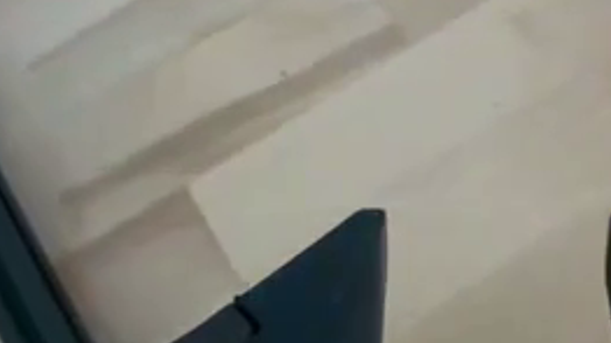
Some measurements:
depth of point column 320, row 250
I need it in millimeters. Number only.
92
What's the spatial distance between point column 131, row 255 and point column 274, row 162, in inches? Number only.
2.6
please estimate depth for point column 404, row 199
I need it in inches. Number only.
11.8
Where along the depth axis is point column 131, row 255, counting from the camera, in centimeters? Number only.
31.0
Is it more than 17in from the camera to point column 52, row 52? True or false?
False.
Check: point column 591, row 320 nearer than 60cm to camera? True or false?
True.
